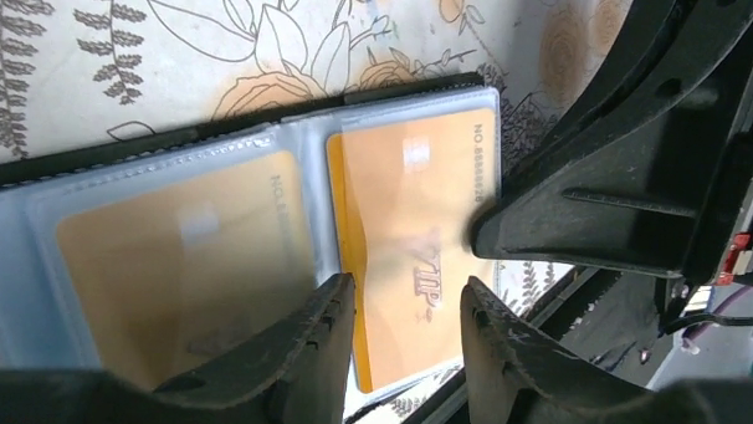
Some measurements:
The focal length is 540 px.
how much left or right till im lined up with the thin credit card at [411, 169]
(Unit: centimetres) Format: JSON Positive means left. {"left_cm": -0.2}
How far should the end effector advance along its axis to be level with the thin credit card at [411, 169] in centimetres? Format: JSON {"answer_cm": 3.2}
